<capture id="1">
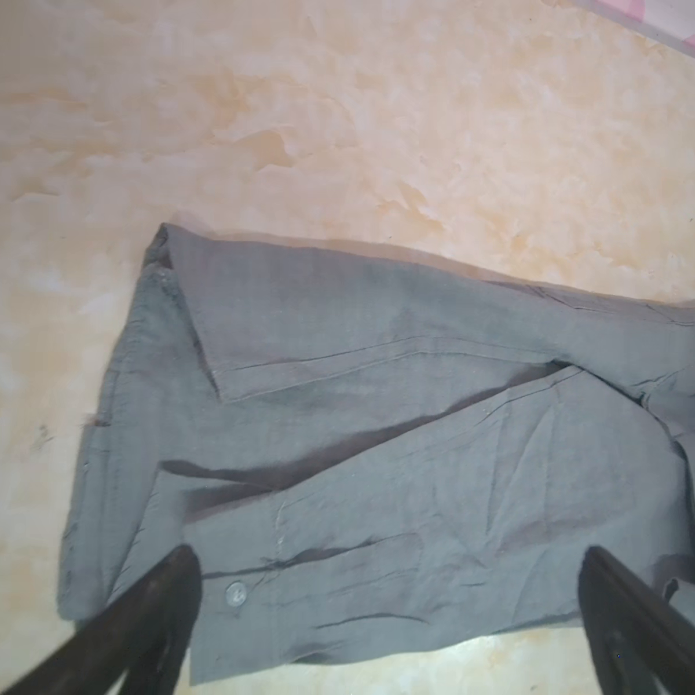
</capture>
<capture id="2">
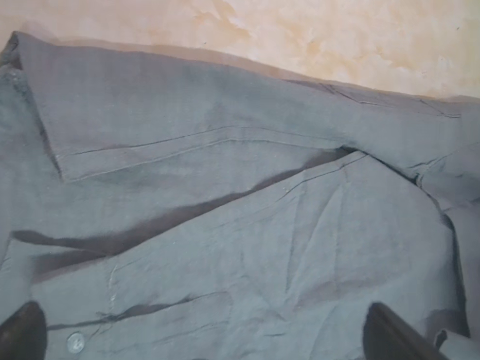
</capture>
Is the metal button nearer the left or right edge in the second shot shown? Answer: left
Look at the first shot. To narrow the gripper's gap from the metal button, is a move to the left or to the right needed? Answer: left
